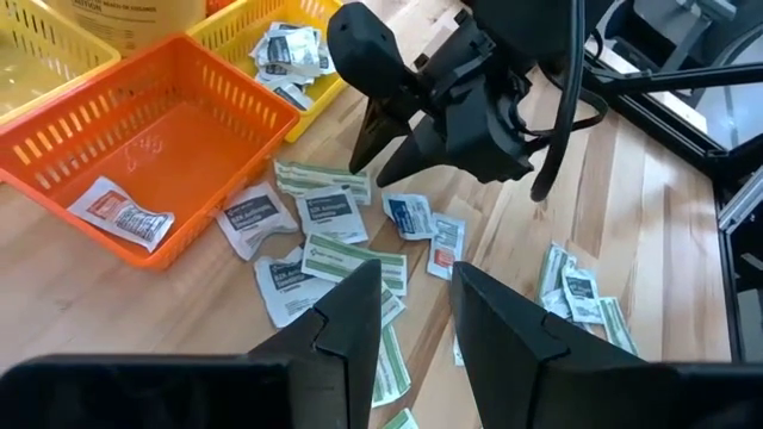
Query: Which side of the yellow basket seen at 231,30 are the jaws on in the picture, left or right?
Result: right
Query: If the robot picked up the orange basket seen at 171,125 and carried it over to the yellow basket seen at 231,30, would it move up or down in the image?
Result: up
Query: Is the gripper positioned left of the orange basket seen at 171,125?
Result: no
